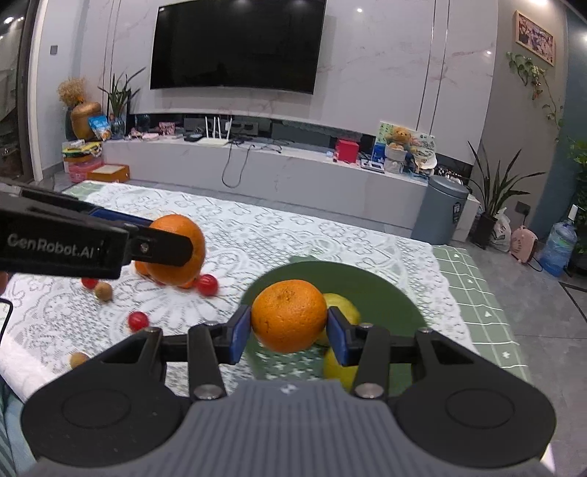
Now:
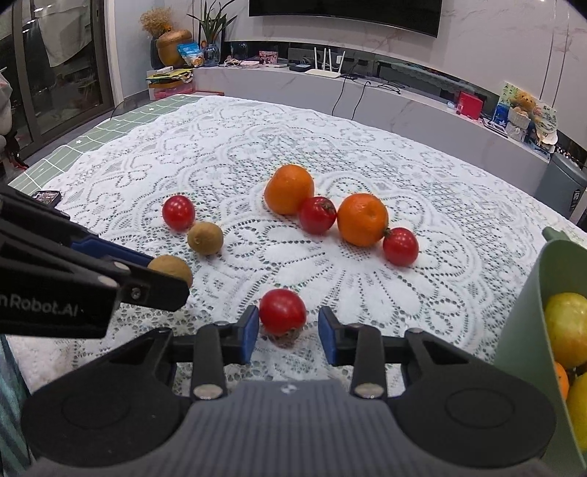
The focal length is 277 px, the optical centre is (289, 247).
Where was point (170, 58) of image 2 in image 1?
[82, 131]
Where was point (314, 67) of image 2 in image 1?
[206, 135]
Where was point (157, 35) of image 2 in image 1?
[72, 106]
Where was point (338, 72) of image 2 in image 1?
[226, 138]
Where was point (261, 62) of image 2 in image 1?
[161, 134]
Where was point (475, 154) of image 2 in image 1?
[354, 194]
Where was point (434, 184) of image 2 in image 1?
[255, 239]
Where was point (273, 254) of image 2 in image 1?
[139, 297]
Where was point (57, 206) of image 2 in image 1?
[14, 277]
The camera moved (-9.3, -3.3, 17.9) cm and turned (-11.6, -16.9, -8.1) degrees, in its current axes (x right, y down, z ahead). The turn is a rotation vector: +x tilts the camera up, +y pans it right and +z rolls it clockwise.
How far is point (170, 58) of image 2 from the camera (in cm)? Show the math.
Same point in image 1: (82, 131)
Lens distortion: too large to triangulate
Estimated depth ≈ 166.7 cm
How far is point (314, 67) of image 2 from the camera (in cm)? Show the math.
Same point in image 1: (206, 135)
Lens distortion: too large to triangulate
Estimated depth ≈ 145.6 cm
